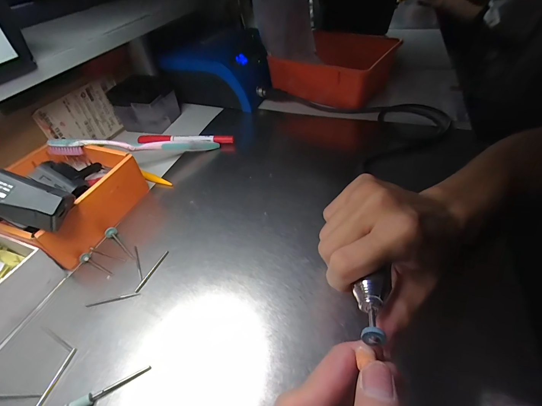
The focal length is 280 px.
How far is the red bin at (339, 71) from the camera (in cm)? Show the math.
Edge pixels: (267, 63), (389, 74)
Physical span parallel to the image plane ≈ 21.0 cm
Span in the image = √((389 − 267)² + (74 − 63)²) = 122 px
Distance from the camera = focal length × physical span ÷ span in the image = 280 × 21.0 ÷ 122 = 48.2 cm
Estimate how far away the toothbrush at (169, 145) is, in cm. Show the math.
Edge pixels: (48, 147), (219, 147)
Physical span parallel to the image plane ≈ 20.9 cm
Span in the image = 219 − 48 = 171 px
Distance from the camera = focal length × physical span ÷ span in the image = 280 × 20.9 ÷ 171 = 34.2 cm
